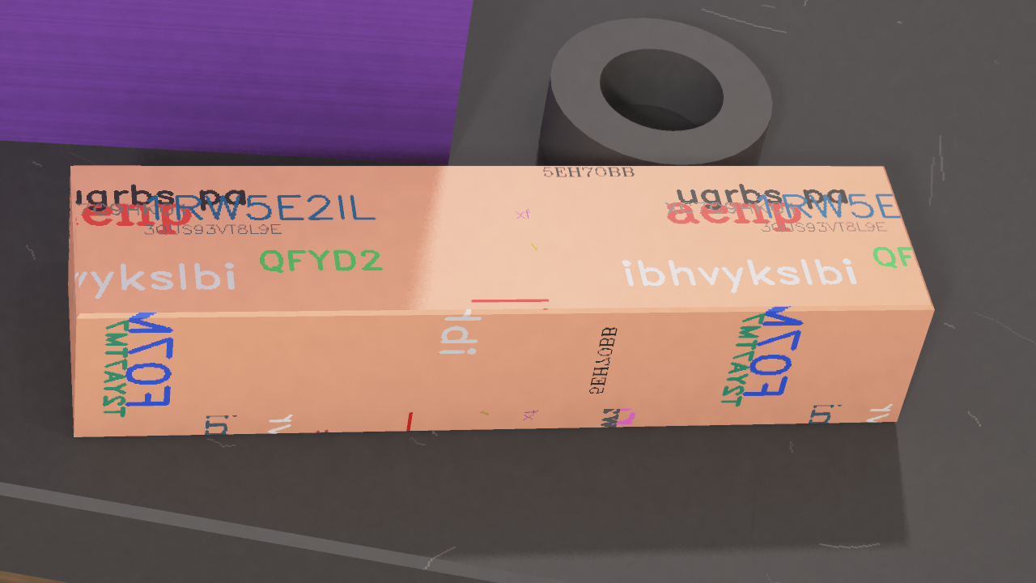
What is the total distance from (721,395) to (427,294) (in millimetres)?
77

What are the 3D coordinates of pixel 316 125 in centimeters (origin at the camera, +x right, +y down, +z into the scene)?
(-5.0, -4.1, 66.6)

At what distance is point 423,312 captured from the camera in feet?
1.917

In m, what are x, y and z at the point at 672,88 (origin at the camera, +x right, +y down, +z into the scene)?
(0.041, -0.053, 0.700)

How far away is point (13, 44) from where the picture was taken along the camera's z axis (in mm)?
642

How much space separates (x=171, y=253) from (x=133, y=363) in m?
0.025

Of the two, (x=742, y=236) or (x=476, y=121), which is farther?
(x=476, y=121)

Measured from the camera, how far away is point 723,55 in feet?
2.277

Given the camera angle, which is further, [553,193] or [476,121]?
[476,121]

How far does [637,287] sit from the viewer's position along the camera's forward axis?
598 millimetres

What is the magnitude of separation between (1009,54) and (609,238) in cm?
18.4

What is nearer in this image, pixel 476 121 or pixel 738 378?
pixel 738 378

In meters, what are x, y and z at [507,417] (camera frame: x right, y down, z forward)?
(-0.002, 0.029, 0.612)

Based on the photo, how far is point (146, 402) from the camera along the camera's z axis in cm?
59.1

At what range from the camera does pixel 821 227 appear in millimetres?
621

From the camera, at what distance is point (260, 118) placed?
26.12 inches

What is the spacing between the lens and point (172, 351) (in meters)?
0.581

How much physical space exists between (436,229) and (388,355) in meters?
0.032

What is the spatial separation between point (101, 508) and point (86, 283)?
1.96 inches

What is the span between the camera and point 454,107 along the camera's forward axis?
66.5cm
